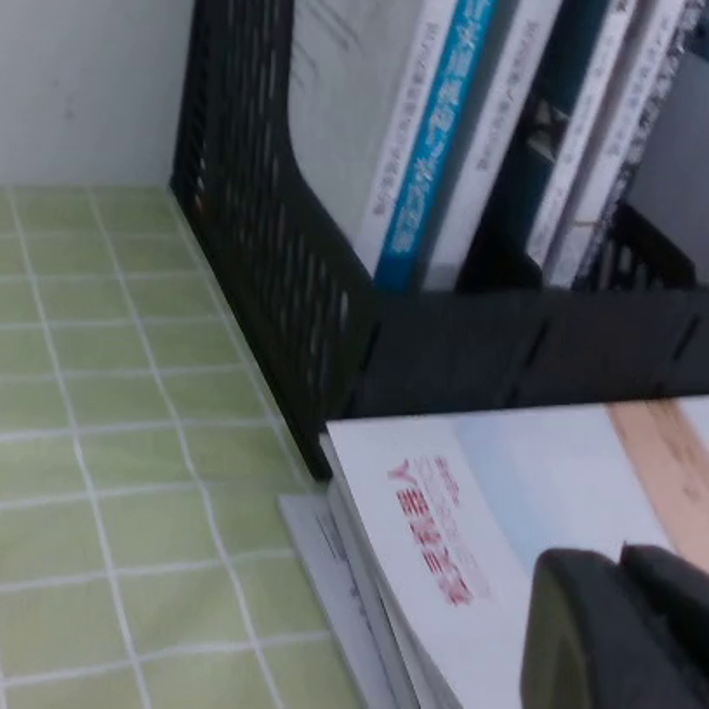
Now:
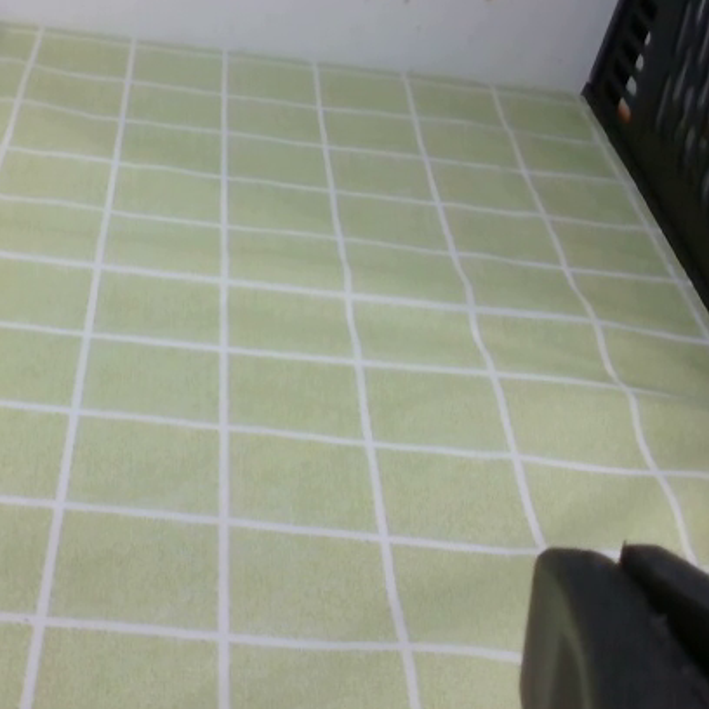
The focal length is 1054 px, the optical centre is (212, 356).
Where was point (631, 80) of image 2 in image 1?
[199, 178]
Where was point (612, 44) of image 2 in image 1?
[182, 143]
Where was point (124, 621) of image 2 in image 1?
out of view
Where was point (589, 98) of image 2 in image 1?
[174, 189]
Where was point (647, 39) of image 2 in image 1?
[203, 144]
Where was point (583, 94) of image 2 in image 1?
[169, 185]
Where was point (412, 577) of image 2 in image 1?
out of view
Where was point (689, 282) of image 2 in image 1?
[256, 365]
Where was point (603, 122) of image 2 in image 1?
[186, 212]
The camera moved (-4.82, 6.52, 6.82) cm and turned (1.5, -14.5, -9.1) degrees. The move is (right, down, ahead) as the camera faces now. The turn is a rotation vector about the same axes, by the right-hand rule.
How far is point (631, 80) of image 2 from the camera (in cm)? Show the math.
Same point in image 1: (199, 178)
Lens distortion: small
Without the rotation = (199, 178) rotated by (-1.5, 14.5, 9.1) degrees = (497, 223)
Disparity in y = 223 − 80 = 143 px
Pixels from centre = 223 − 356 = -133 px
Depth = (focal length × move down − pixels from centre × move ahead) ÷ disparity = (1054 × 6.52 − (-133) × 6.82) ÷ 143 = (6872.08 − (-907.06)) ÷ 143 = 7779.14 ÷ 143 = 54.4 cm
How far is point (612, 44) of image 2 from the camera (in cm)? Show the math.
Same point in image 1: (182, 143)
Lens distortion: small
Without the rotation = (182, 143) rotated by (-1.5, 14.5, 9.1) degrees = (484, 185)
Disparity in y = 185 − 44 = 141 px
Pixels from centre = 185 − 356 = -171 px
Depth = (focal length × move down − pixels from centre × move ahead) ÷ disparity = (1054 × 6.52 − (-171) × 6.82) ÷ 141 = (6872.08 − (-1166.22)) ÷ 141 = 8038.3 ÷ 141 = 57.0 cm
